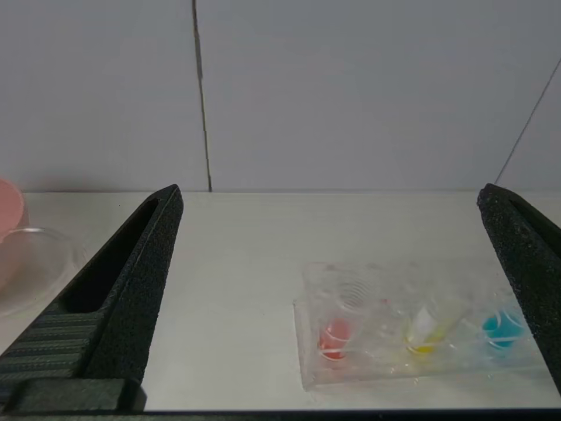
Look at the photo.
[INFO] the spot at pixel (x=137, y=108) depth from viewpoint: 42 centimeters
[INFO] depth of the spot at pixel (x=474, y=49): 40 centimeters
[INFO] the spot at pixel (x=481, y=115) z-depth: 45 centimeters
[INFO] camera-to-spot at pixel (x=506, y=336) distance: 34 centimeters
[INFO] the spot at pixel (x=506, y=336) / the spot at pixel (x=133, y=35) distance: 46 centimeters
